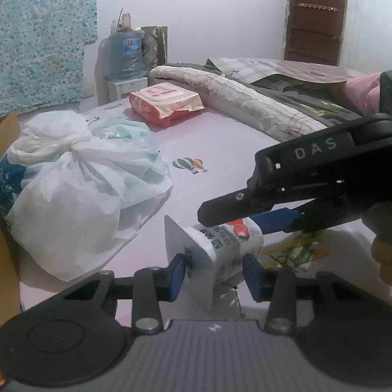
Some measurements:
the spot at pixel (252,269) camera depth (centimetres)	11.2
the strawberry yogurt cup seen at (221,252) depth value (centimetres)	13.0
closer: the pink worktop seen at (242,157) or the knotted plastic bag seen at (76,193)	knotted plastic bag
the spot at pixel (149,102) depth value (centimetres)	43.2
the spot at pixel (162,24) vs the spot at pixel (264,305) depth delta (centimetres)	132.5
